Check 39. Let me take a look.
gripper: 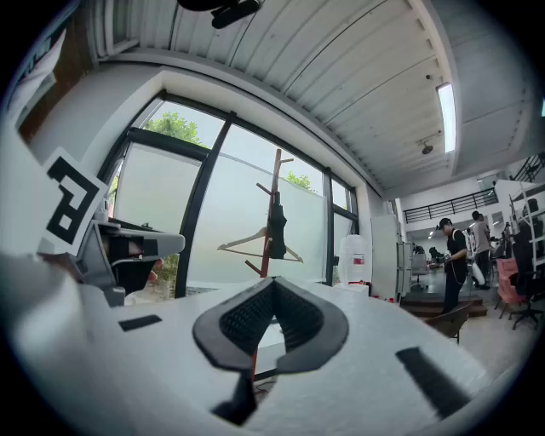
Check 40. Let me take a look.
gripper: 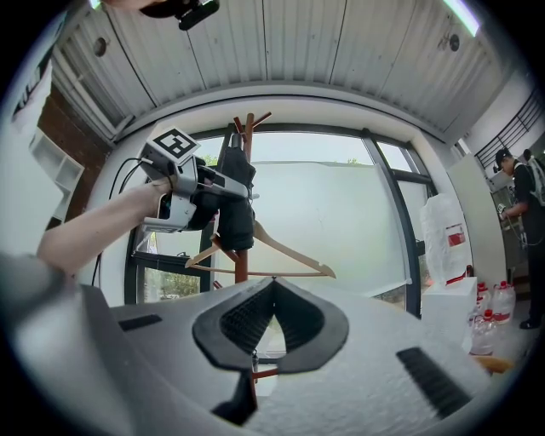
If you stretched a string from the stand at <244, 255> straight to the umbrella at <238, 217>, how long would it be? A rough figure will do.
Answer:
About 0.11 m.
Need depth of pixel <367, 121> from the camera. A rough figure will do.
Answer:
About 1.18 m.
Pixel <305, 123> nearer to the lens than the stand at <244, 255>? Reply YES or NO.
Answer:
NO.
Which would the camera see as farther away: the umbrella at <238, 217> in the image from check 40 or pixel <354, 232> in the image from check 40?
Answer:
Pixel <354, 232> in the image from check 40.
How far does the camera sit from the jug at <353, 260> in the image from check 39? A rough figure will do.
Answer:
About 1.05 m.
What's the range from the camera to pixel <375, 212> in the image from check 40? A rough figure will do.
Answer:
About 0.99 m.
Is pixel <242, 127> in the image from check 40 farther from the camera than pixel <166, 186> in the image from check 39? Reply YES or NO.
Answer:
NO.
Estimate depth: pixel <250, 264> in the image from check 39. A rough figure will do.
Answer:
About 0.58 m.
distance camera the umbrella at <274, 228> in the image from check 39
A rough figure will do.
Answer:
About 0.57 m.
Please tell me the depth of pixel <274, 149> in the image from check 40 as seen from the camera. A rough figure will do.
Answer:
About 1.28 m.
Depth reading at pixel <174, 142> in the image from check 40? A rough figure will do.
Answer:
About 0.15 m.
